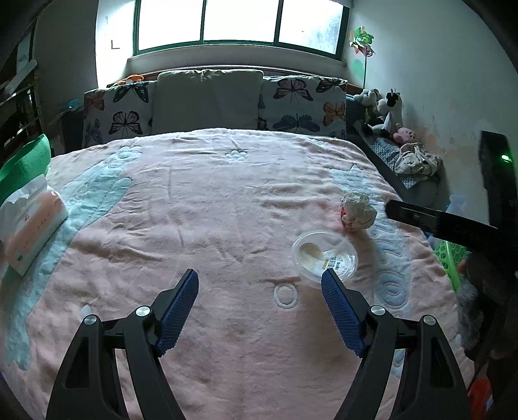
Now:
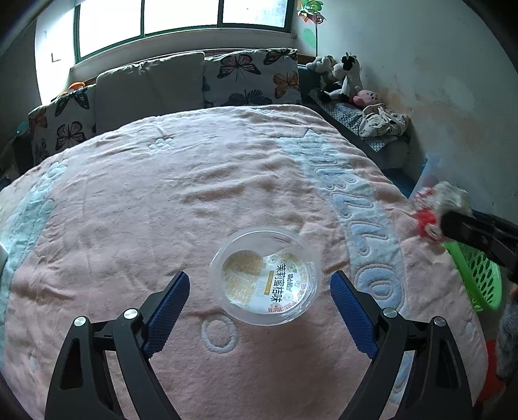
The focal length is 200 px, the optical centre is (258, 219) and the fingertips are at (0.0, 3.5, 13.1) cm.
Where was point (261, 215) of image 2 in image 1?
[319, 224]
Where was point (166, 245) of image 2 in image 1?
[250, 233]
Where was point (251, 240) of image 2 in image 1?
[314, 238]
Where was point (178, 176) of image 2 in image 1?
[256, 186]
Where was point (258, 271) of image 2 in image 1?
[319, 257]
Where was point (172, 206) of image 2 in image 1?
[254, 207]
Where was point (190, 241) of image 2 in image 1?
[269, 233]
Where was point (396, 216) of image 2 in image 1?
[411, 242]
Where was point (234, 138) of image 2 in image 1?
[296, 163]
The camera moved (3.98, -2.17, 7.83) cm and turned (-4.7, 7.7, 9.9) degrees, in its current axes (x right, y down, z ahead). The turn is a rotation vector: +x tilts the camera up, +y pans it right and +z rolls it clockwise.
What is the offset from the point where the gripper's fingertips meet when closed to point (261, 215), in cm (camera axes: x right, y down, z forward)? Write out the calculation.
Same point in image 1: (319, 224)
Lens distortion: small
Without the rotation = (319, 224) rotated by (4.7, -7.7, -9.9) degrees = (289, 200)
Shift in x = 289 - 261 = 28 px
Pixels from centre = 289 - 258 = 31 px
Depth = (focal length * move right - pixels from centre * move ahead) / shift = (200 * 3.98 - 31 * 7.83) / 28 = (796 - 242.73) / 28 = 553.27 / 28 = 19.8 cm
Right of the camera = (x - centre x) * depth / focal length = (261 - 258) * 19.8 / 200 = 0.3 cm
Down from the camera = (y - centre y) * depth / focal length = (215 - 219) * 19.8 / 200 = -0.4 cm
From the fingertips = (right, down, depth) - fingertips = (0.3, -0.4, 19.8) - (0.0, 3.5, 13.1) = (0.3, -3.9, 6.7) cm
Between the fingers? no
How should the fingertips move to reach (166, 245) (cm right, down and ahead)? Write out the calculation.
Same point in image 1: (250, 233)
Lens distortion: too large to triangulate
Depth by eye ≈ 15.8 cm
Right of the camera ≈ -7.9 cm
Down from the camera ≈ 2.2 cm
From the fingertips = (right, down, depth) - fingertips = (-7.9, 2.2, 15.8) - (0.0, 3.5, 13.1) = (-7.9, -1.3, 2.7) cm
Between the fingers? no
